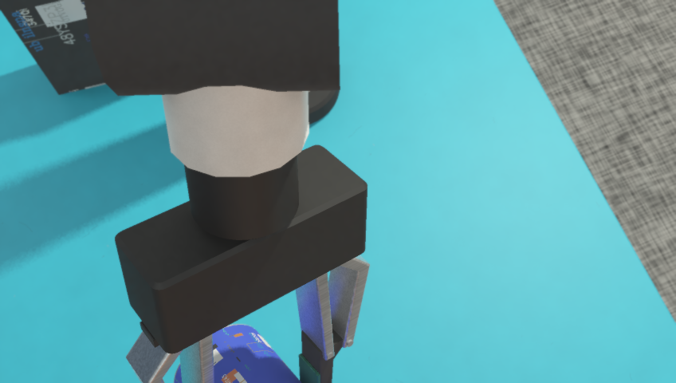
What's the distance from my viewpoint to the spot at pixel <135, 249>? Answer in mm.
approximately 375 mm
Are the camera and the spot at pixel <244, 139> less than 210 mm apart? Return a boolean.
false
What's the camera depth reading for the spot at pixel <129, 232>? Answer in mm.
approximately 383 mm
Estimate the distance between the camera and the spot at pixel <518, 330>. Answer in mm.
approximately 866 mm
